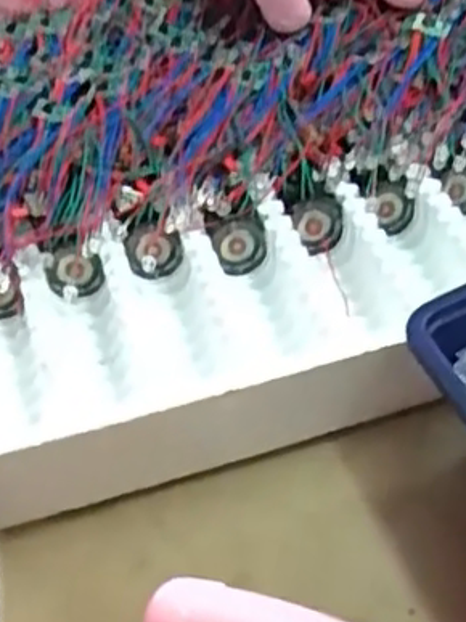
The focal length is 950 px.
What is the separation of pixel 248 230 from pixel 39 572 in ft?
0.52

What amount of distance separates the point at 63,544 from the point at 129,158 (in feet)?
0.56

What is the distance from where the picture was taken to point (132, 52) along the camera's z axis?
18.09 inches

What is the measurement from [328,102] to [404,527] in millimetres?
198

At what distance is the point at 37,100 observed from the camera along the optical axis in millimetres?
436

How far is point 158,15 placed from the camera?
46.8cm

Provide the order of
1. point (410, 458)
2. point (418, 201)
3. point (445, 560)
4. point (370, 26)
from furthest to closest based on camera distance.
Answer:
1. point (370, 26)
2. point (418, 201)
3. point (410, 458)
4. point (445, 560)

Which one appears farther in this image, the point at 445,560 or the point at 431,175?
the point at 431,175

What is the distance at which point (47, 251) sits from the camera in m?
0.40

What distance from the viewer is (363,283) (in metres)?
0.38

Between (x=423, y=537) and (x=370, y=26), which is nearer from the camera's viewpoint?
(x=423, y=537)

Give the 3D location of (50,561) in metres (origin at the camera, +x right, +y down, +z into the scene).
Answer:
(-0.062, 0.085, 0.322)

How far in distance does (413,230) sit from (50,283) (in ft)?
0.50

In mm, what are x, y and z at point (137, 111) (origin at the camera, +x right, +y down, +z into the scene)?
(-40, -85, 432)

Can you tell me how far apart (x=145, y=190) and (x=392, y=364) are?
138mm

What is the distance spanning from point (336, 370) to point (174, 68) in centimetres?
19.4

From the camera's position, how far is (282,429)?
0.33m

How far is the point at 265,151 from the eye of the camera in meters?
0.41

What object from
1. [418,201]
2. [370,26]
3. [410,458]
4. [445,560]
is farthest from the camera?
[370,26]

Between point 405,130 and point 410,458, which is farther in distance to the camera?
point 405,130

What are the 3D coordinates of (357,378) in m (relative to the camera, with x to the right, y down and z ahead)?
(0.042, 0.023, 0.322)

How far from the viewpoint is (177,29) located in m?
0.47

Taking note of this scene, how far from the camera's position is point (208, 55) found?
45.6 cm
